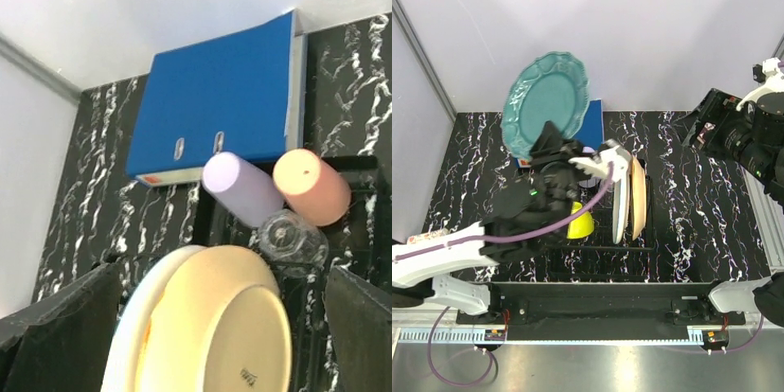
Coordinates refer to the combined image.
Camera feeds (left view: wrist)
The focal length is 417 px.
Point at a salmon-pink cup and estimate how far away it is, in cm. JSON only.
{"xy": [311, 186], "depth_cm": 50.8}
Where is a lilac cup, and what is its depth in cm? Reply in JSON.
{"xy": [240, 186], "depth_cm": 56.9}
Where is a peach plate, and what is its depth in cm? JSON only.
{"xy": [240, 374], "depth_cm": 30.8}
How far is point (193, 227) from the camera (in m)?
0.689
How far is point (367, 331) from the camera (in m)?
0.103
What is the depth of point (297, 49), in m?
0.762
